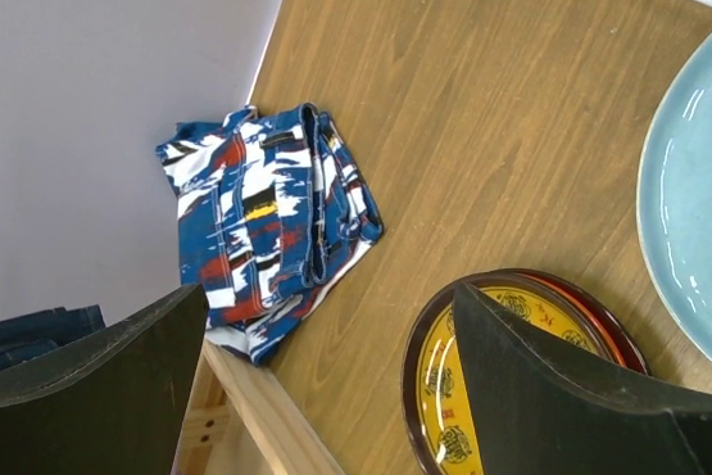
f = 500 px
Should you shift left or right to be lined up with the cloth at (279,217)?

From what I can see, left.

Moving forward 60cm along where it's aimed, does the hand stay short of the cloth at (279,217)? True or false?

false

